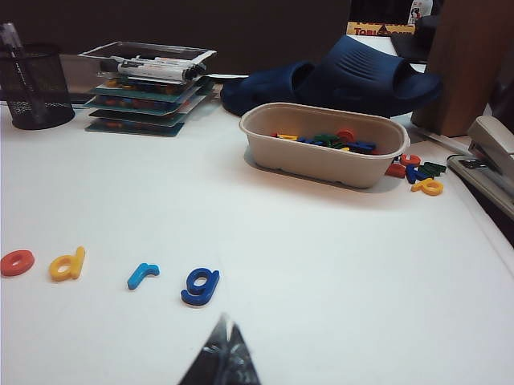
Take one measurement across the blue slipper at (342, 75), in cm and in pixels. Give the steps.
Actual size ~ 26.6 cm
Edge pixels: (251, 74), (439, 77)
Apparent size = sqrt((439 - 251)**2 + (77 - 74)**2) = 188 px
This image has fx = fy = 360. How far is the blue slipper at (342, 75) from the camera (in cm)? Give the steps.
Depth = focal length * actual size / apparent size = 360 * 26.6 / 188 = 50.9 cm
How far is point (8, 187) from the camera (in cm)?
39.2
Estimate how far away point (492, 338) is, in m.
0.252
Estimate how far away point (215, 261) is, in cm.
30.7
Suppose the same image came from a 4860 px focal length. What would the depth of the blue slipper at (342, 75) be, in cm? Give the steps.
Depth = focal length * actual size / apparent size = 4860 * 26.6 / 188 = 687.6 cm
